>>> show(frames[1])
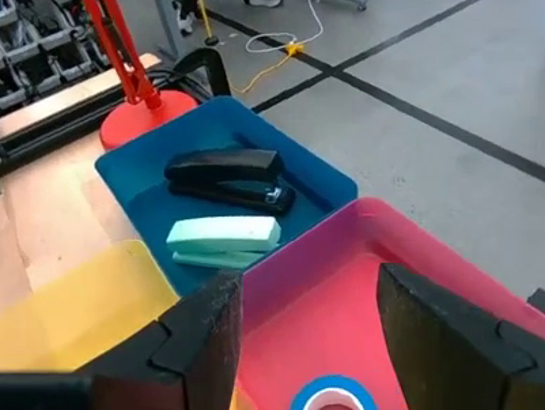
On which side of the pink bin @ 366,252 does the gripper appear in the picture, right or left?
Left
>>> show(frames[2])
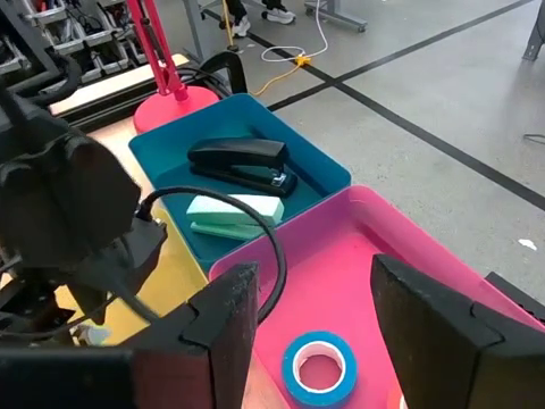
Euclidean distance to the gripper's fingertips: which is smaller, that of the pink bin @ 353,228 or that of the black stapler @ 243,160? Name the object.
The pink bin
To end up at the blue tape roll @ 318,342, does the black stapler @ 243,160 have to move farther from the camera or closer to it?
Closer
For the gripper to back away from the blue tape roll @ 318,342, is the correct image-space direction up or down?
Up
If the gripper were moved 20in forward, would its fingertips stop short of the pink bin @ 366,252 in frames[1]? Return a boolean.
False
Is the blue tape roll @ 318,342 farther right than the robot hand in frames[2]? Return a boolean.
True
